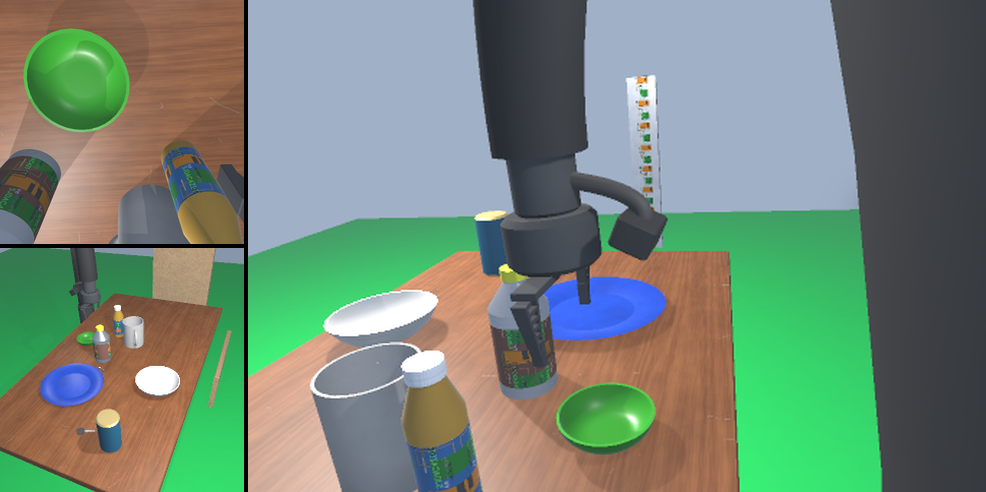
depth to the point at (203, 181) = 17.9cm
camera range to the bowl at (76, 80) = 21.1cm
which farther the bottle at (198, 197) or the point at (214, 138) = The point at (214, 138)
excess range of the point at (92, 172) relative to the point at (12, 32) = 7.2cm
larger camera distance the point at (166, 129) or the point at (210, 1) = The point at (166, 129)
